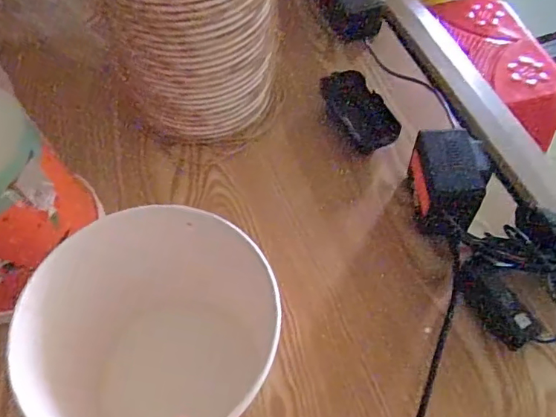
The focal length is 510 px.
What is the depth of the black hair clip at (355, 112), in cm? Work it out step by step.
Edges: (328, 75), (386, 146)
Physical size: about 10.1 cm
Size in the image = sqrt((386 - 328)^2 + (146 - 75)^2) = 92 px
Distance from the camera = focal length * physical size / size in the image = 510 * 10.1 / 92 = 56.0 cm
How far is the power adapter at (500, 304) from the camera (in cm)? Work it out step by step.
Edges: (462, 264), (529, 342)
Physical size: about 8.7 cm
Size in the image = sqrt((529 - 462)^2 + (342 - 264)^2) = 103 px
Distance from the camera = focal length * physical size / size in the image = 510 * 8.7 / 103 = 43.1 cm
